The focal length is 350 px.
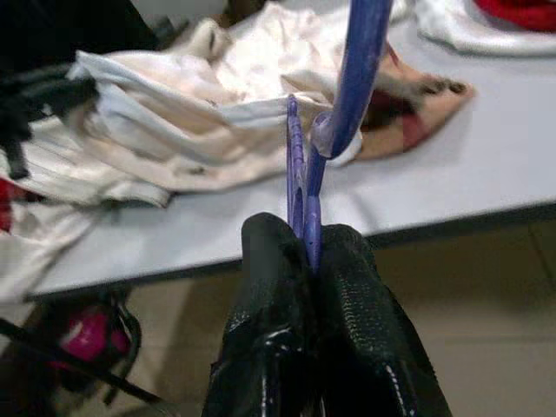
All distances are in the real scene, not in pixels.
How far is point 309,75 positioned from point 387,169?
0.309 feet

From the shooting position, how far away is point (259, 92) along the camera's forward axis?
14.76 inches

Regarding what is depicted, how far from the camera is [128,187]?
38.9cm

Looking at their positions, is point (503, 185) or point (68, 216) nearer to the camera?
point (503, 185)

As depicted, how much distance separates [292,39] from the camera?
45.4 centimetres

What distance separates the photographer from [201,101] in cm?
29.3

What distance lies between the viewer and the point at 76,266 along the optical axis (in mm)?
376

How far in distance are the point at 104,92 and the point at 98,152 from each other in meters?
0.065

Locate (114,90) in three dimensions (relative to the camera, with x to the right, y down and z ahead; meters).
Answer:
(-0.133, -0.096, 0.283)

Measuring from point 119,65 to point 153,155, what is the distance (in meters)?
0.088

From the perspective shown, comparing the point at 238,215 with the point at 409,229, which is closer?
the point at 409,229

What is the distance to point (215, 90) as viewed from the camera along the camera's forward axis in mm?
318

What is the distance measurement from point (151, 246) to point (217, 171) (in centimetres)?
9.5

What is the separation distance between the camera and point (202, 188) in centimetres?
33.8

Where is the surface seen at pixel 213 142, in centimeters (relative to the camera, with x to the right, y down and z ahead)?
(-5.8, -5.8, 31.3)

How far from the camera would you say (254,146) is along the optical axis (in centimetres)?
31.5

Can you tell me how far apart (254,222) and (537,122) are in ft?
0.686

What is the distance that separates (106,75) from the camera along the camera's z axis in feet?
0.915

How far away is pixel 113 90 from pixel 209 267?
164mm

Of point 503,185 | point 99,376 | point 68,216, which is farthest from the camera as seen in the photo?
point 99,376

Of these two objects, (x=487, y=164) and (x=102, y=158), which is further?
(x=102, y=158)

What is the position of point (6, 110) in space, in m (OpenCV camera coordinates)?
(-0.211, -0.076, 0.270)

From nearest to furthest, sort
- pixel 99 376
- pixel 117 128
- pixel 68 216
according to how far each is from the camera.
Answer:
pixel 117 128 → pixel 68 216 → pixel 99 376
